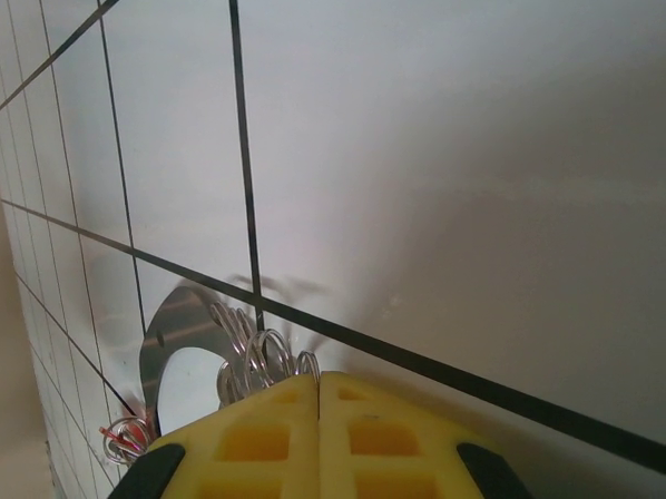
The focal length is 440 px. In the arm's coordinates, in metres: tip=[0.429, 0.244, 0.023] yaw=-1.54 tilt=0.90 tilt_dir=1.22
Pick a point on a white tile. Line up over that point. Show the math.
White tile: pixel (184, 176)
Going straight down, the gripper lands at: (347, 385)
Offset right in the picture ≈ -0.073 m
Offset up in the picture ≈ 0.045 m
Picture right, in the arm's axes = (cos(yaw), sin(yaw)) = (cos(-1.54), sin(-1.54)) = (0.031, -1.000)
Picture up, in the arm's axes = (-sin(yaw), cos(yaw)) = (1.000, 0.031)
Move = offset right × picture right + offset up × picture up = -0.073 × (0.031, -1.000) + 0.045 × (1.000, 0.031) = (0.043, 0.074) m
Target = tip + move = (0.429, 0.244) + (0.043, 0.074) = (0.472, 0.318) m
Distance to move = √(0.043² + 0.074²) = 0.086 m
Already lined up (within 0.02 m)? 0.086 ≥ 0.02, so no
